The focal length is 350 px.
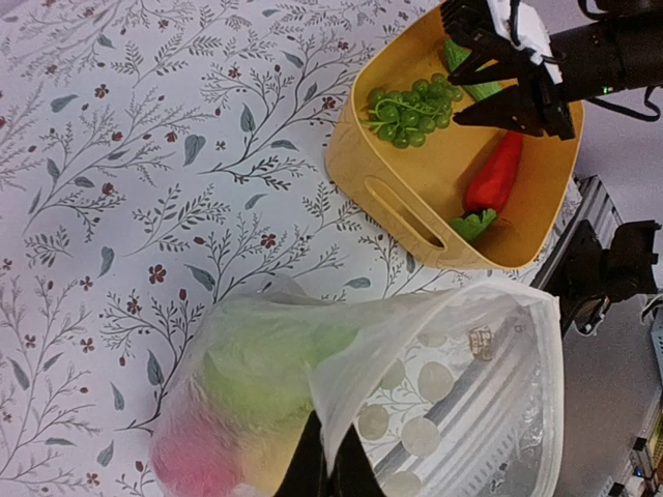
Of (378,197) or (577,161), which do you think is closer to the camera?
(378,197)

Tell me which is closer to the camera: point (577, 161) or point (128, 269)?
point (128, 269)

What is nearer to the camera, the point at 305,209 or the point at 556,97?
the point at 556,97

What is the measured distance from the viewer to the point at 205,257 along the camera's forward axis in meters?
0.30

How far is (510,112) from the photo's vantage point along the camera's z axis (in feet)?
0.77

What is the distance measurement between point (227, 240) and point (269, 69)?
0.19m

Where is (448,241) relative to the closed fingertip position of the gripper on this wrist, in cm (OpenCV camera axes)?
(9.0, -5.3, 16.4)

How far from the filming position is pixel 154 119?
301 mm

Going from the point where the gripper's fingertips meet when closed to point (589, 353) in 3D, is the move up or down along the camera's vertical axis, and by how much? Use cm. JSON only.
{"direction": "down", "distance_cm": 11.8}

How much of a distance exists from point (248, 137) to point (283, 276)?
0.14 metres

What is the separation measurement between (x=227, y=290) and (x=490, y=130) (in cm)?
37.8

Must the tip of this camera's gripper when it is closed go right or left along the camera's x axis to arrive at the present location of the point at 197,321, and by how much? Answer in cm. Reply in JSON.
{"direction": "left", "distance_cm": 11.3}

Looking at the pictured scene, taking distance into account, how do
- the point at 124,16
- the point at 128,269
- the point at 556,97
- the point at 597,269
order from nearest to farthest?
1. the point at 556,97
2. the point at 128,269
3. the point at 124,16
4. the point at 597,269

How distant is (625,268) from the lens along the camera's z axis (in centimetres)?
31.1

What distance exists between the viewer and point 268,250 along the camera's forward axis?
1.033 feet

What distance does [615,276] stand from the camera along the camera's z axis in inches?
12.80

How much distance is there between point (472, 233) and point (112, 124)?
36.1 cm

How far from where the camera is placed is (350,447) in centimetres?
7.1

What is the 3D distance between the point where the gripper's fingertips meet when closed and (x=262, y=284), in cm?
22.3

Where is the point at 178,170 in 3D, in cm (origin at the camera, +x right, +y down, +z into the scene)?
(-13.8, -6.8, 30.2)

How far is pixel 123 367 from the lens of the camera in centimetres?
25.9

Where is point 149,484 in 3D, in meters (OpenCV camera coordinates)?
(-0.163, 0.220, 0.243)

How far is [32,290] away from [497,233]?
17.52 inches

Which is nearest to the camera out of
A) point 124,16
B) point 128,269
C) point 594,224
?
point 128,269

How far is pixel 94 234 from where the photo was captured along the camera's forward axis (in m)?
0.27

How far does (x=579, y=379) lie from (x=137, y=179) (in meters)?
0.62

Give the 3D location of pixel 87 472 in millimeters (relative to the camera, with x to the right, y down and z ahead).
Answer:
(-224, 213, 227)
